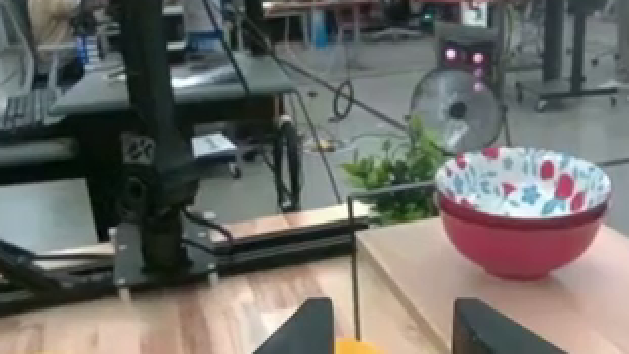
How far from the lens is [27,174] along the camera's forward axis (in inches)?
48.29

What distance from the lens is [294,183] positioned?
1.751 metres

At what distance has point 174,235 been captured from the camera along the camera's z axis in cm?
79.8

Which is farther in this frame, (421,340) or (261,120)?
(261,120)

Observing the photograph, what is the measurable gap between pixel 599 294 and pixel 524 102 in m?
4.769

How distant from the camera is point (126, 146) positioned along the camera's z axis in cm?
75.5

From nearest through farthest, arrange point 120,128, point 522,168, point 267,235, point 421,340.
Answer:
point 522,168 < point 421,340 < point 267,235 < point 120,128

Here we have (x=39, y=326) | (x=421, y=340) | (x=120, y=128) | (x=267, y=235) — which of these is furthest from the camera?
(x=120, y=128)

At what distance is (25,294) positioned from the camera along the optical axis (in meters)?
0.779

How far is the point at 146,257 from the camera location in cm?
80.0

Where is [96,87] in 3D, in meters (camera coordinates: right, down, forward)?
(-0.438, -0.177, 1.338)

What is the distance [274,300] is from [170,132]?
225 mm

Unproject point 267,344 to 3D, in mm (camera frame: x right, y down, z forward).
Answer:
(-6, 22, 86)

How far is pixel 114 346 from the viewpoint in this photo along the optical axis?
2.238ft

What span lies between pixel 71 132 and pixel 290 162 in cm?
63.0

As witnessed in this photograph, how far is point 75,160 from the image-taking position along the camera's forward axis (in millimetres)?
1239

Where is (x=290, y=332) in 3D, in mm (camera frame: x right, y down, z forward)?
(-3, 22, 91)

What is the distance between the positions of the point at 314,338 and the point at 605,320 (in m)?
0.368

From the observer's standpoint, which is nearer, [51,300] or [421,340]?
[421,340]

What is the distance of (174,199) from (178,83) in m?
0.640

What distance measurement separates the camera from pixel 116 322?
2.404ft

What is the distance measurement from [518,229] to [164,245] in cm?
49.7

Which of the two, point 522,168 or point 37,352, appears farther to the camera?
point 37,352
